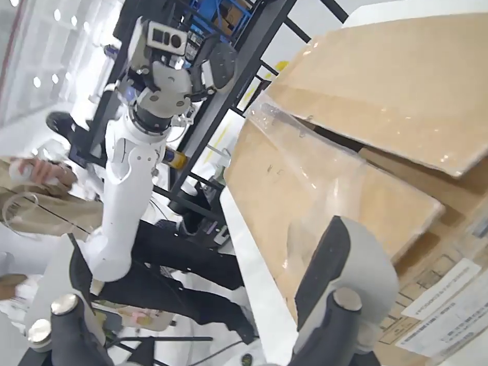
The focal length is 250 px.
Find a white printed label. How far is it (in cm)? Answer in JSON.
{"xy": [464, 271], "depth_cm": 14.8}
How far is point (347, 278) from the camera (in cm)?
7.5
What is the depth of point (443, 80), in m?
0.147
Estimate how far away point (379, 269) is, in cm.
7.5
